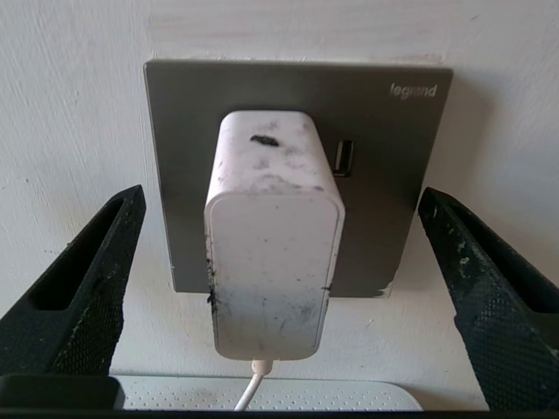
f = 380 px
Which lies at the greater depth: the surface at (536, 227) or the dark grey wall socket at pixel (391, 175)?
surface at (536, 227)

Give me the depth of the surface at (64, 35). (in meters) Just the number.
0.120

Compute the norm of the vector from the surface at (408, 121) to the dark grey wall socket at pixel (391, 175). (in meters) Just the number.
0.019

What distance separates the surface at (408, 121) from the camera in meters? Just the number.
0.124

What is the depth value of the surface at (186, 276) in meters? Just the number.
0.155

